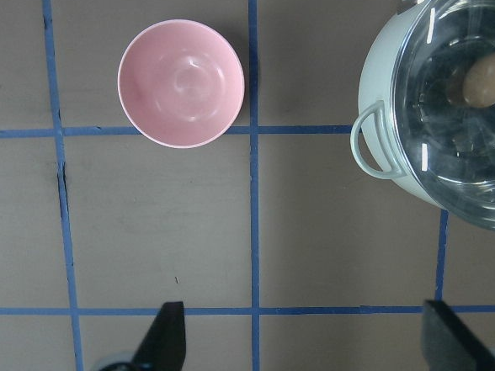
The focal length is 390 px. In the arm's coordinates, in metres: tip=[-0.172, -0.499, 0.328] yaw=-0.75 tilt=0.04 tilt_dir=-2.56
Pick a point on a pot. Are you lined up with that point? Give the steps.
Pot: at (447, 120)
Spot straight below the gripper: (283, 177)
Error right in the image ≈ 0.181 m
Error up in the image ≈ 0.069 m
Image right, in the arm's axes = (cos(yaw), sin(yaw)) = (cos(-0.75), sin(-0.75)) = (0.732, -0.682)
Image up, in the arm's axes = (-sin(yaw), cos(yaw)) = (0.682, 0.732)
Move = error right * image right + error up * image up = 0.181 * (0.732, -0.682) + 0.069 * (0.682, 0.732) = (0.180, -0.073) m
New position = tip + move = (-0.172, -0.499) + (0.180, -0.073) = (0.008, -0.572) m
Distance to move = sqrt(0.180^2 + (-0.073)^2) = 0.194 m
Lined up (within 0.02 m)? 0.194 >= 0.02, so no
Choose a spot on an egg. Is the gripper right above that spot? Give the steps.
Egg: at (490, 78)
Spot straight below the gripper: (283, 177)
Error right in the image ≈ 0.208 m
Error up in the image ≈ 0.112 m
Image right, in the arm's axes = (cos(yaw), sin(yaw)) = (cos(-0.75), sin(-0.75)) = (0.732, -0.682)
Image up, in the arm's axes = (-sin(yaw), cos(yaw)) = (0.682, 0.732)
Move = error right * image right + error up * image up = 0.208 * (0.732, -0.682) + 0.112 * (0.682, 0.732) = (0.229, -0.060) m
New position = tip + move = (-0.172, -0.499) + (0.229, -0.060) = (0.057, -0.559) m
Distance to move = sqrt(0.229^2 + (-0.060)^2) = 0.237 m
Lined up (within 0.02 m)? 0.237 >= 0.02, so no
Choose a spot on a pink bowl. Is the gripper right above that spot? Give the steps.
Pink bowl: at (181, 76)
Spot straight below the gripper: (283, 177)
Error right in the image ≈ -0.118 m
Error up in the image ≈ 0.124 m
Image right, in the arm's axes = (cos(yaw), sin(yaw)) = (cos(-0.75), sin(-0.75)) = (0.732, -0.682)
Image up, in the arm's axes = (-sin(yaw), cos(yaw)) = (0.682, 0.732)
Move = error right * image right + error up * image up = -0.118 * (0.732, -0.682) + 0.124 * (0.682, 0.732) = (-0.002, 0.171) m
New position = tip + move = (-0.172, -0.499) + (-0.002, 0.171) = (-0.174, -0.328) m
Distance to move = sqrt((-0.002)^2 + 0.171^2) = 0.171 m
Lined up (within 0.02 m)? 0.171 >= 0.02, so no
